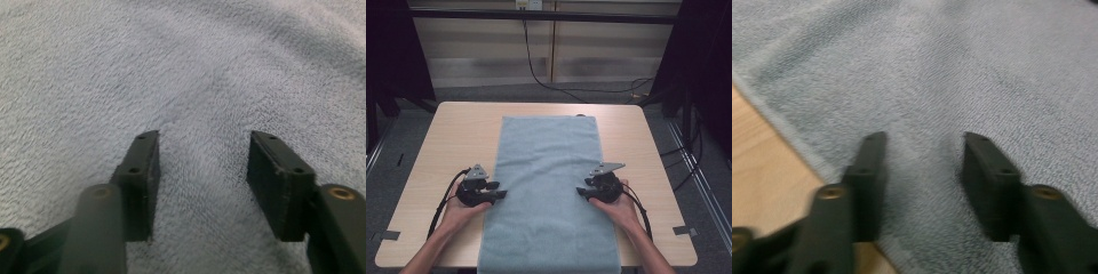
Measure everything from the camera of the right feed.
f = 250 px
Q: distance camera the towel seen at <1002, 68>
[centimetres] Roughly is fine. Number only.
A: 16
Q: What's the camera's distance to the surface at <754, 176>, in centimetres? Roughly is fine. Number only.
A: 10
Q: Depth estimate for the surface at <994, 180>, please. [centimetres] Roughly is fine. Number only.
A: 7
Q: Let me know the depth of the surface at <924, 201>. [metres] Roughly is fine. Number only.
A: 0.09
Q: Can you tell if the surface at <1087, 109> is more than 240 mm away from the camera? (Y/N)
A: N
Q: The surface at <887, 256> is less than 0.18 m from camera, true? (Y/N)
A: Y
